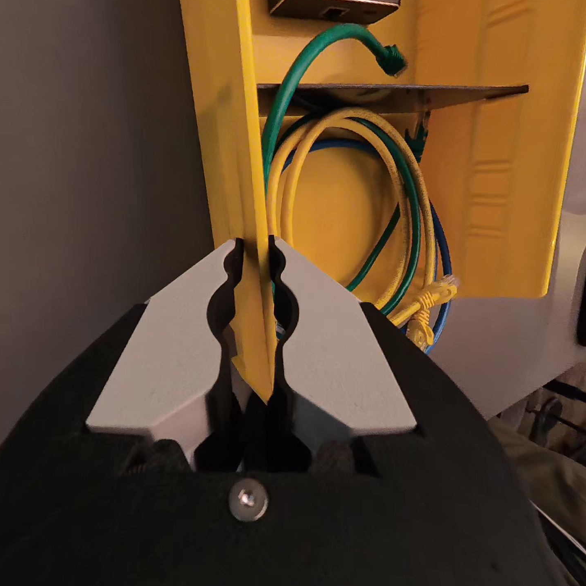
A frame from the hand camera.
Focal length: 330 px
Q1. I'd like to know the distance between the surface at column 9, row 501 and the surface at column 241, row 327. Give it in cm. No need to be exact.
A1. 13

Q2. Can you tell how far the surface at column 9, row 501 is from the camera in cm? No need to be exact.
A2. 5

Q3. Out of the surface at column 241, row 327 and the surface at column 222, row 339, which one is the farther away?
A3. surface at column 222, row 339

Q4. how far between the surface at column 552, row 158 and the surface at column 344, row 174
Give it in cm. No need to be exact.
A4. 13

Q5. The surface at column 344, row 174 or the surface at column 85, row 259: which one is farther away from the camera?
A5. surface at column 344, row 174

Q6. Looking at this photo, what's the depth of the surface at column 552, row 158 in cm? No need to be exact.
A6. 22

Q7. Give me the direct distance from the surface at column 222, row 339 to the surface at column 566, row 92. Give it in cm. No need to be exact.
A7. 25

